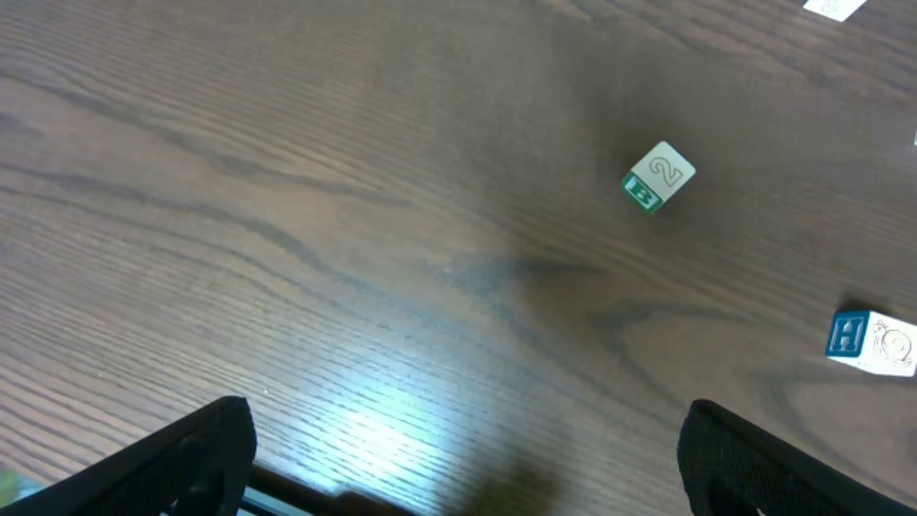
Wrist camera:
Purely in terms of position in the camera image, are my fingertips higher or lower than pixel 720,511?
In the camera image, the fingertips appear higher than pixel 720,511.
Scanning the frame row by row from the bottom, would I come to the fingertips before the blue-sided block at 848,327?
Yes.
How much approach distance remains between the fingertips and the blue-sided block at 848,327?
That'd be 0.169 m.
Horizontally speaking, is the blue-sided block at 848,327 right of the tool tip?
Yes
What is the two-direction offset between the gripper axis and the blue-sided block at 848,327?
Move the gripper 0.242 m right and 0.093 m down.
